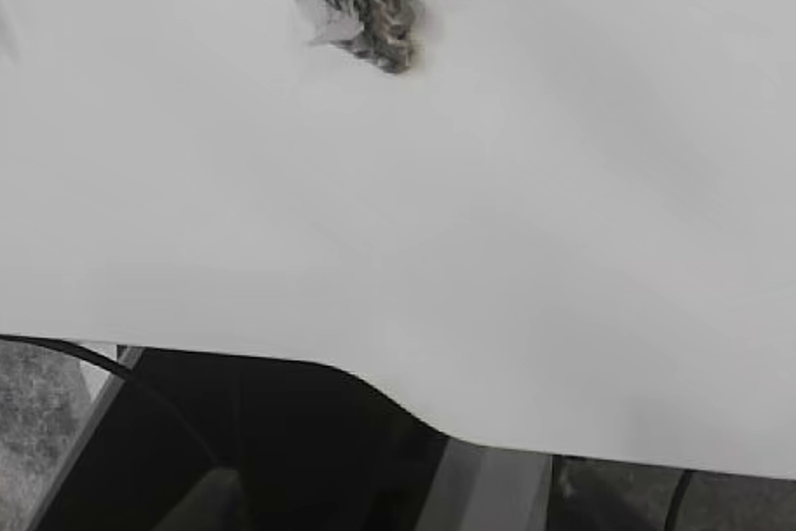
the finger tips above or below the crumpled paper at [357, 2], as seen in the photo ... Below.
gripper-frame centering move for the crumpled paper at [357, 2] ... 0.006 meters left; 0.053 meters up.
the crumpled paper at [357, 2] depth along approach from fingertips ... 0.152 meters.
